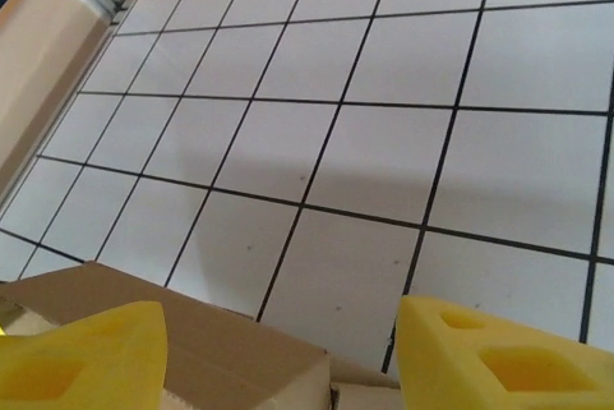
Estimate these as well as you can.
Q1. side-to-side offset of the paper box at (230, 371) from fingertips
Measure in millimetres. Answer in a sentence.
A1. The left/right displacement of the paper box at (230, 371) relative to the tool tip is 13 mm left.

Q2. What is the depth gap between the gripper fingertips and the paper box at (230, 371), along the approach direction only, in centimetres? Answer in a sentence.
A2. Only counting the approach direction, the paper box at (230, 371) is forward of the fingertip plane by 3.4 cm.

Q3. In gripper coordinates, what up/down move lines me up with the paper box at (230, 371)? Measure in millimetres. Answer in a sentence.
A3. The up/down offset of the paper box at (230, 371) from the tool axis, in the gripper's frame, is 55 mm down.

